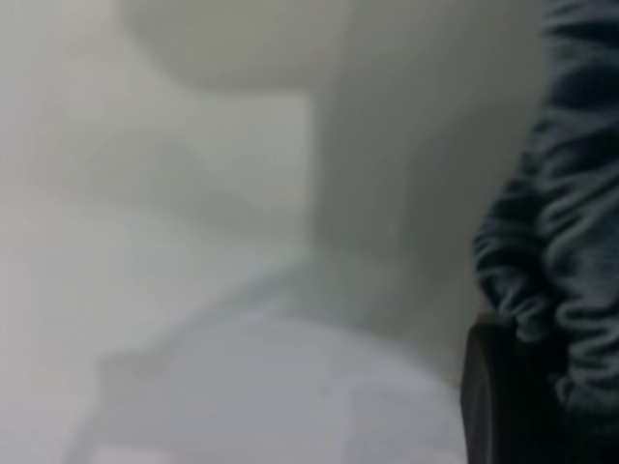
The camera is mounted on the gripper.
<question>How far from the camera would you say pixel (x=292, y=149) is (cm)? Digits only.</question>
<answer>10.9</answer>
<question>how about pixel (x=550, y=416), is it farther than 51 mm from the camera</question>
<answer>Yes.</answer>
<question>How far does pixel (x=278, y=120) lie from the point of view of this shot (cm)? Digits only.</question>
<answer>10.7</answer>
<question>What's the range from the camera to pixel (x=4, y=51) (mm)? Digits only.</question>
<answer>101</answer>
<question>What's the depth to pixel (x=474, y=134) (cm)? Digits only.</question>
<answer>10.9</answer>
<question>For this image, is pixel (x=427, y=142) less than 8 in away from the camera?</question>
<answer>Yes.</answer>
